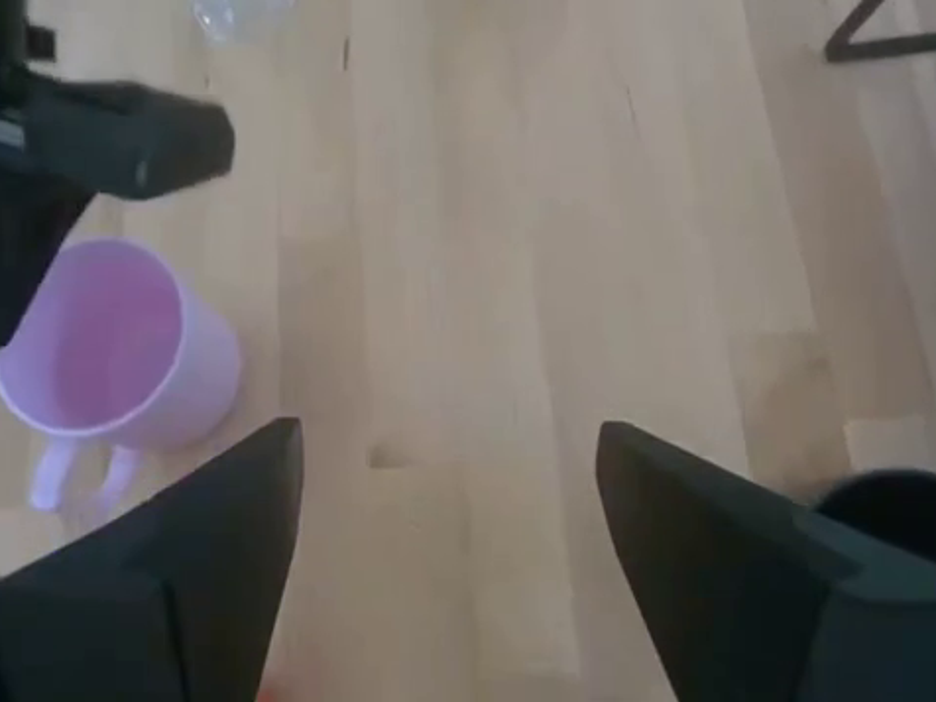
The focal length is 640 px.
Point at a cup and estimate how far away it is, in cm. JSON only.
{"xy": [117, 370], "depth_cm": 32.5}
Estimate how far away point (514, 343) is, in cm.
33.1
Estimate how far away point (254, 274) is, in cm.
35.4
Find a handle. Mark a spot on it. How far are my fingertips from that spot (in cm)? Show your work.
Where the fingertips would meet: at (462, 464), depth ≈ 10.9 cm
Handle: at (56, 463), depth ≈ 25.0 cm
Ahead = object depth − fingertip depth = 25.0 − 10.9 = 14.1 cm
Right of the fingertips ≈ -14.7 cm
Down from the fingertips ≈ 2.4 cm
Straight-line distance = √(ahead² + right² + down²) = √(14.1² + (-14.7)² + 2.4²) = 20.5 cm
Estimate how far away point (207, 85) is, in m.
0.388
